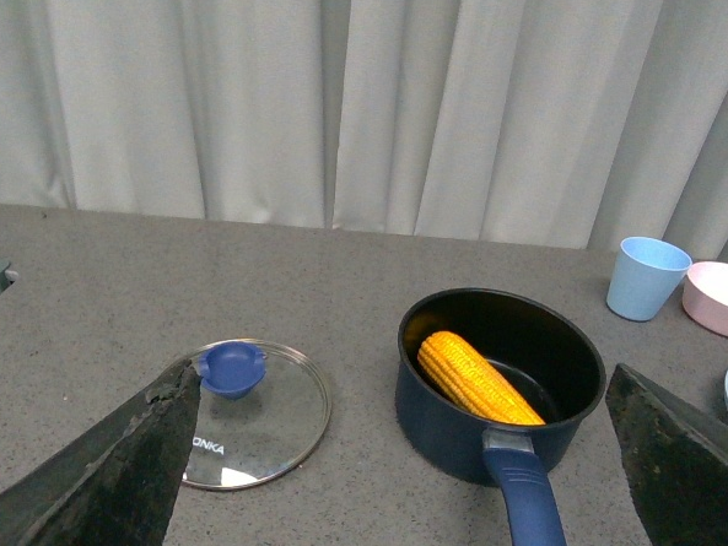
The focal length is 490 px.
> Which is at a greater distance from the camera, pixel (55, 178) or pixel (334, 68)? Answer in a sentence.
Checking pixel (55, 178) against pixel (334, 68), the farther from the camera turns out to be pixel (55, 178).
> Pixel (542, 312) is how far from the camera? Answer in a sentence.
The distance from the camera to pixel (542, 312) comes out to 45.0 centimeters.
> Estimate the distance between the camera and pixel (662, 448). Answer in a sentence.
Looking through the camera, pixel (662, 448) is about 8.3 centimeters away.
> How far does the camera sit from pixel (713, 385)? Answer in a sentence.
The depth of pixel (713, 385) is 51.4 centimeters.
> Measure how far pixel (657, 426) and pixel (662, 448) are from each other. Answer in a sentence.
Measured in 3D, the distance from pixel (657, 426) to pixel (662, 448) is 0.4 centimeters.
> Pixel (361, 142) further away than pixel (657, 426)?
Yes.
> If I drew a straight line from pixel (713, 385) to pixel (334, 68), how long would it be? Answer in a sentence.
Taking depth into account, pixel (713, 385) and pixel (334, 68) are 57.2 centimeters apart.
> In the actual world, pixel (55, 178) is how far from pixel (542, 312)? Answer in a sentence.
The direct distance between pixel (55, 178) and pixel (542, 312) works out to 71.8 centimeters.
